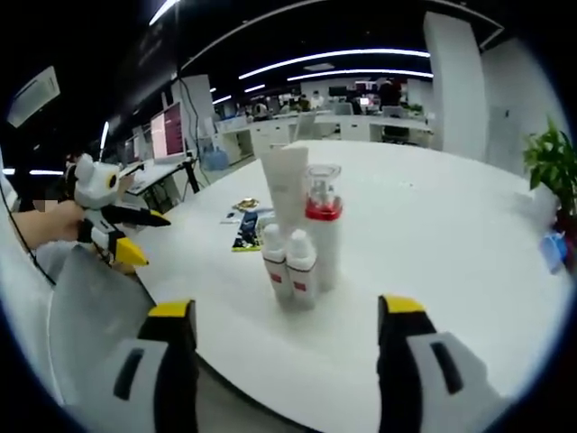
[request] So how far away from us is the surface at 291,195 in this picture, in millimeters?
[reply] About 217 mm.
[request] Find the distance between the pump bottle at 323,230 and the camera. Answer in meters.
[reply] About 0.197 m.
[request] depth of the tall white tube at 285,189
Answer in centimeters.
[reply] About 21.7 cm.
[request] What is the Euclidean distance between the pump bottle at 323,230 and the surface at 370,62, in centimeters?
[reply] About 583.7 cm.
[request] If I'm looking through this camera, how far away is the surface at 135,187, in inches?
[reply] About 20.6 in.
